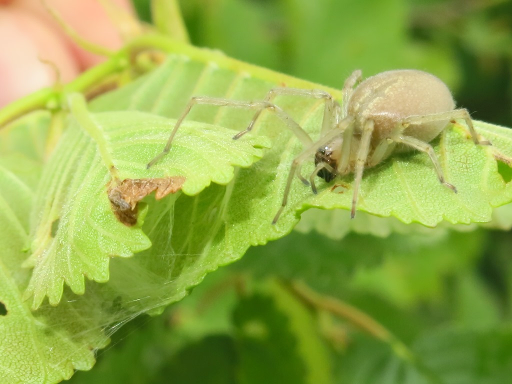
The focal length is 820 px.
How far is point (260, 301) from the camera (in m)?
0.074
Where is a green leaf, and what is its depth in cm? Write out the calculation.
Location: (85, 195)
Edges: (24, 265), (200, 124)
Size in pixels = √((200 − 24)² + (265 − 124)²) = 226 px
Physical size ≈ 1.4 cm
Depth = focal length × physical size / size in pixels = 820 × 1.4 / 226 = 5.1 cm
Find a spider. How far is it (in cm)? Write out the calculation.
Location: (360, 126)
Edges: (147, 164), (467, 113)
Size in pixels = √((467 − 147)² + (164 − 113)²) = 324 px
Physical size ≈ 2.3 cm
Depth = focal length × physical size / size in pixels = 820 × 2.3 / 324 = 5.8 cm
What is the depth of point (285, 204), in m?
0.053
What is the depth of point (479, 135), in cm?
5.5
